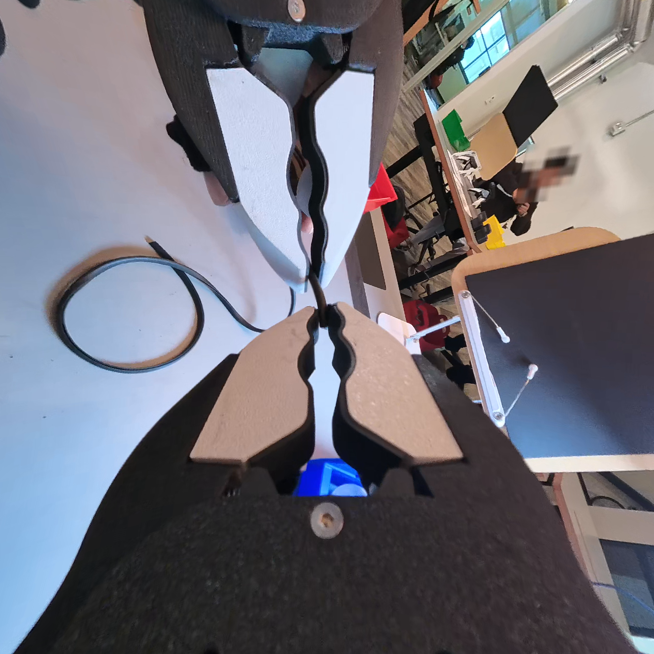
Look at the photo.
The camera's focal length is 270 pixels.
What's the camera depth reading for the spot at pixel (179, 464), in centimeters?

6.2

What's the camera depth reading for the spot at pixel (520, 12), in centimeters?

409.9

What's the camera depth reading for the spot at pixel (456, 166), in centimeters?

188.8

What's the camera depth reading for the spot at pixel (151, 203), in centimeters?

28.0

